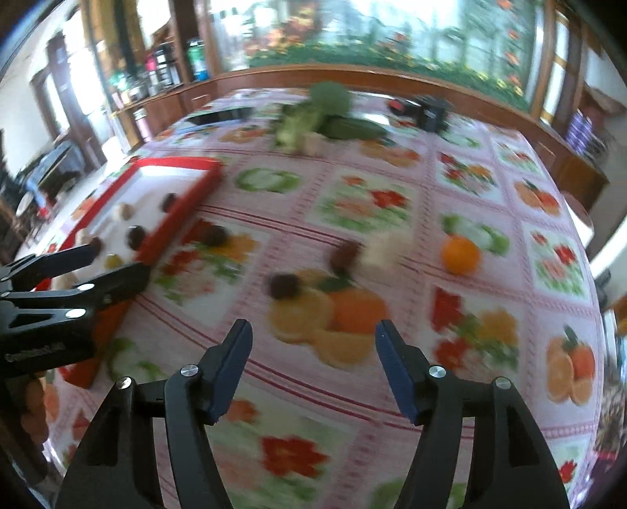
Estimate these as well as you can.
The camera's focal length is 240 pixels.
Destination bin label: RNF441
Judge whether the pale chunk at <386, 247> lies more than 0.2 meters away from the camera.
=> No.
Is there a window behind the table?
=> Yes, there is a large window behind the table.
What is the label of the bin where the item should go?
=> RNF441
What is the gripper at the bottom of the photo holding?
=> Nothing
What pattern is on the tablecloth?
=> It has a grid of squares printed with fruit and flowers.
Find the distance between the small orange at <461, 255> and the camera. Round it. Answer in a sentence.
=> The camera sees the small orange at <461, 255> at a depth of 0.16 meters.
